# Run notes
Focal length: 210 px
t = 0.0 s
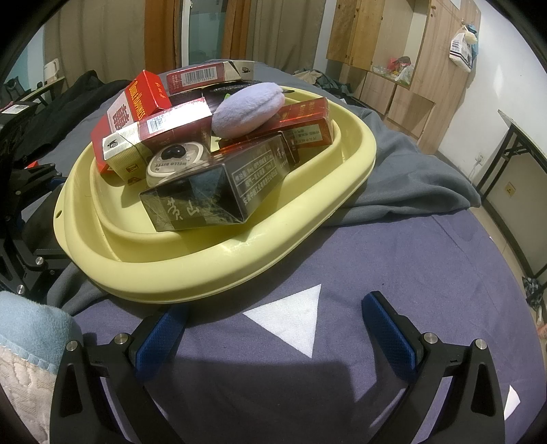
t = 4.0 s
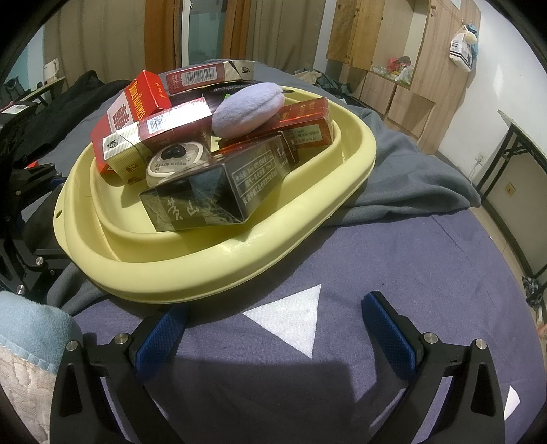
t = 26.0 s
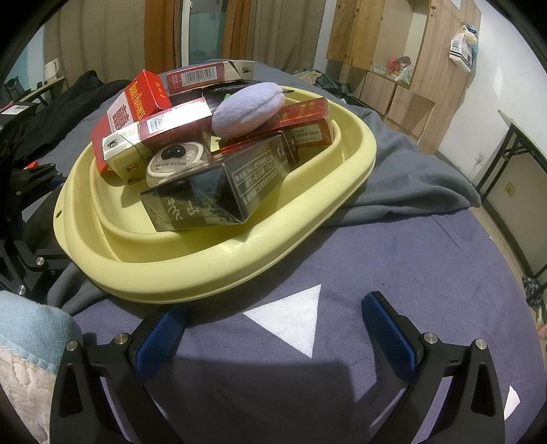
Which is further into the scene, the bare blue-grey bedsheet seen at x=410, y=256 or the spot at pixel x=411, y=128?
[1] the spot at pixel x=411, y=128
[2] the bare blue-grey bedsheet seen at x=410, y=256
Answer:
[1]
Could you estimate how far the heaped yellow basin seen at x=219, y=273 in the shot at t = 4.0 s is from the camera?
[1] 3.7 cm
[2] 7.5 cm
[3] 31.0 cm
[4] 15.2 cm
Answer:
[2]
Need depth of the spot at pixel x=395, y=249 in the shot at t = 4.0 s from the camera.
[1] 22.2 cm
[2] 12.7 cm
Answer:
[2]
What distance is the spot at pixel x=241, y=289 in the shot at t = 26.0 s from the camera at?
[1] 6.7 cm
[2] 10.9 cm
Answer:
[2]
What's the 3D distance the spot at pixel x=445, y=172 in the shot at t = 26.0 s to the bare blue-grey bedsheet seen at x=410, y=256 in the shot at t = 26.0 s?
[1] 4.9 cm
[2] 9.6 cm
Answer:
[2]
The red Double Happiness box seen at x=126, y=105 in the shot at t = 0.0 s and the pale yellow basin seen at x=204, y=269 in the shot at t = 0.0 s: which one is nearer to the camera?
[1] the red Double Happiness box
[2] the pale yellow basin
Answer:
[2]
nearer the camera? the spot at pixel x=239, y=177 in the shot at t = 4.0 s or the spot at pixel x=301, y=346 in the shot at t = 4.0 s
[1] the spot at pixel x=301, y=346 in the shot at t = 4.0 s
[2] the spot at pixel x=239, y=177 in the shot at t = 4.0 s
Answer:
[2]
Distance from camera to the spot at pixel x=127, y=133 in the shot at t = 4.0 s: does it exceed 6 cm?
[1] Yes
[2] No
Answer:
[1]
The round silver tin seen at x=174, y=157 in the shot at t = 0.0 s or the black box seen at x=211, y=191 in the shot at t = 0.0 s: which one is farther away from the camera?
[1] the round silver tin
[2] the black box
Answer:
[1]
